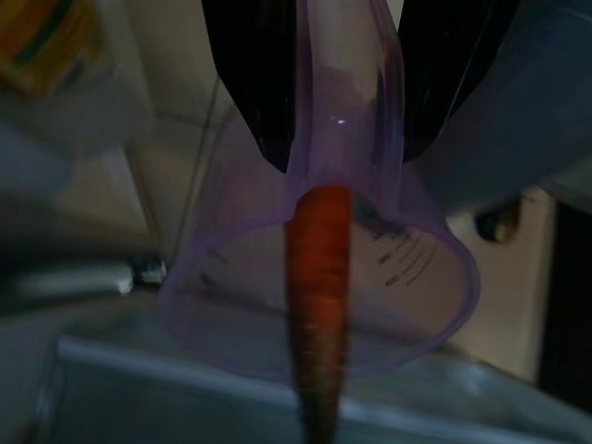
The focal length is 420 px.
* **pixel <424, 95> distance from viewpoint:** 8.2cm.
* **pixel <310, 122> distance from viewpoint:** 9.0cm.
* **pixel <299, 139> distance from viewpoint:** 8.9cm.
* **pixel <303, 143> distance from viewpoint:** 9.0cm.
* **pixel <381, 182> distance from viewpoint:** 9.2cm.
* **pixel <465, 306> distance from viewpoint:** 15.2cm.
